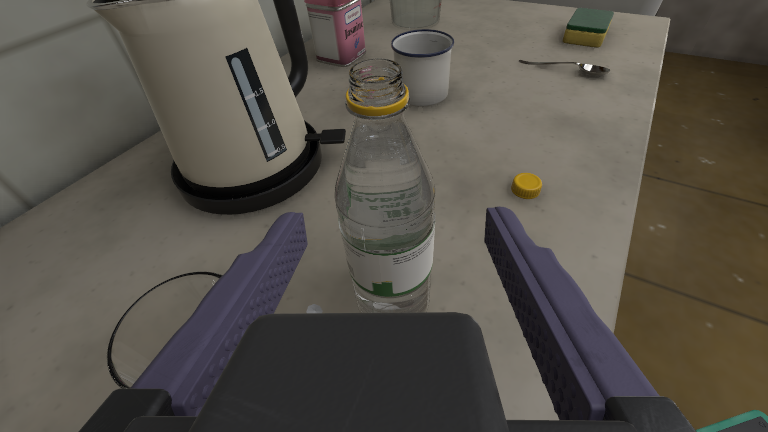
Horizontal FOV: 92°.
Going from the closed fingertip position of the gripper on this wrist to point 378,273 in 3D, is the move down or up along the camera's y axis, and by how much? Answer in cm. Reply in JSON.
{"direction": "down", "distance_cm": 3.3}

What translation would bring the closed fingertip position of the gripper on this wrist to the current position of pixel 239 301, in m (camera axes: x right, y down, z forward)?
(-0.047, 0.020, -0.061)

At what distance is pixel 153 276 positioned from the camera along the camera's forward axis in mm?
366

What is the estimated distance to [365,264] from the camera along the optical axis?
0.790 ft

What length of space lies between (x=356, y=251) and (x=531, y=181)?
25.7 centimetres

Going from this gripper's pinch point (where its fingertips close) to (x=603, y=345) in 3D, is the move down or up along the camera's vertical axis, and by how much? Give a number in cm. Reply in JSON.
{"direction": "down", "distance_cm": 2.5}

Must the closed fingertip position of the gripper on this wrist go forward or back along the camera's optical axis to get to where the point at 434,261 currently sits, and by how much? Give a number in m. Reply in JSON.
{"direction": "forward", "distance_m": 0.190}

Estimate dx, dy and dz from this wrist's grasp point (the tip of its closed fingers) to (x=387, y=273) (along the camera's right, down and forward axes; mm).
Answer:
(-2, 33, 74)

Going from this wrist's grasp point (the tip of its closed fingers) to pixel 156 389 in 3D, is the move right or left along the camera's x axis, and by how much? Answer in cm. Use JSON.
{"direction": "left", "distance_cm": 5.1}

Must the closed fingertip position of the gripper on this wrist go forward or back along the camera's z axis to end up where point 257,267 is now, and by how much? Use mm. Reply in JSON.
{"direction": "back", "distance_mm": 44}

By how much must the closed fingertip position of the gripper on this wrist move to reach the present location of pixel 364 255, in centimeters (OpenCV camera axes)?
(-1.7, 2.0, 6.5)

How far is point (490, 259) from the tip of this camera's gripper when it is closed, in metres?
0.215

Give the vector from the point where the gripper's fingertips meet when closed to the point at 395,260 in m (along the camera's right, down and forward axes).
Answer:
(0.003, 0.023, 0.064)

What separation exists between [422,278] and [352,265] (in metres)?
0.051

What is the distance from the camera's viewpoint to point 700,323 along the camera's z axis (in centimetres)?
117.4

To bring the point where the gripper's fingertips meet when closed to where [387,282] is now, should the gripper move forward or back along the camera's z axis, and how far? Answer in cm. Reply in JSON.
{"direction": "forward", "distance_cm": 8.1}

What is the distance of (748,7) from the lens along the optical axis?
2133mm

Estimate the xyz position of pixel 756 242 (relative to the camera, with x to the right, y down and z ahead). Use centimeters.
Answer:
(137.6, 9.8, 137.2)

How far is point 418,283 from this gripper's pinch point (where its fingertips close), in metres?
0.106
